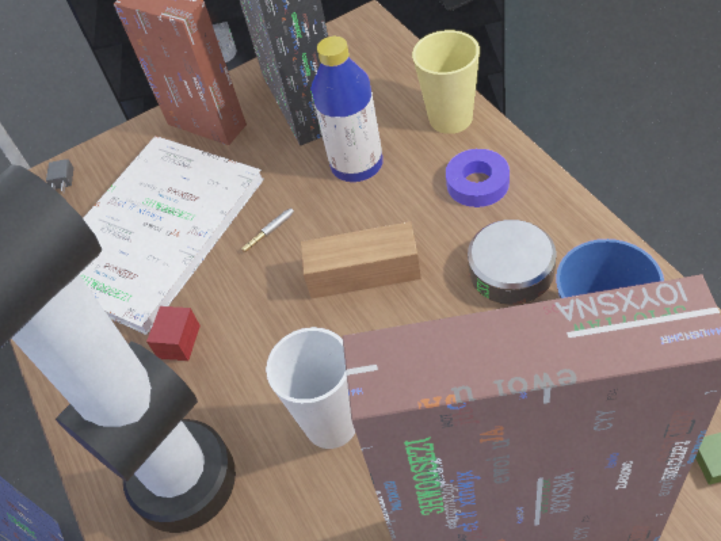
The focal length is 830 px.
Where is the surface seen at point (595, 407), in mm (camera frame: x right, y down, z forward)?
(129, 75, 456)

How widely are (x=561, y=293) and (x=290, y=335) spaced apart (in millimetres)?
236

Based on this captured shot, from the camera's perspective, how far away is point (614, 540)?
2.124 feet

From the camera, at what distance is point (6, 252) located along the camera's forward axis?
43.9 cm

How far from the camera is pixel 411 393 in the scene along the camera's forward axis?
1.444ft

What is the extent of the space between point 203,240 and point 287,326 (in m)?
0.144

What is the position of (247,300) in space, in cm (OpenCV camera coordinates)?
(-11.7, 3.1, 85.8)

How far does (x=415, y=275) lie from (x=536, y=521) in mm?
306

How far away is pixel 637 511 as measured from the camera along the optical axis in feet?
1.970

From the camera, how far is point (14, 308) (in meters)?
0.446

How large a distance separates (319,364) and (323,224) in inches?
8.67

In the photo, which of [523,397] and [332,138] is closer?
[523,397]

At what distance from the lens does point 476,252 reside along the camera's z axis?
2.654ft

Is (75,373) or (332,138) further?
(332,138)

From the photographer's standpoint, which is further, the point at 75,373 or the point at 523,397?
the point at 75,373

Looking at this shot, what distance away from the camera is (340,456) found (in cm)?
74.3

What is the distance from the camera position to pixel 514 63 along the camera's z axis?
2166mm
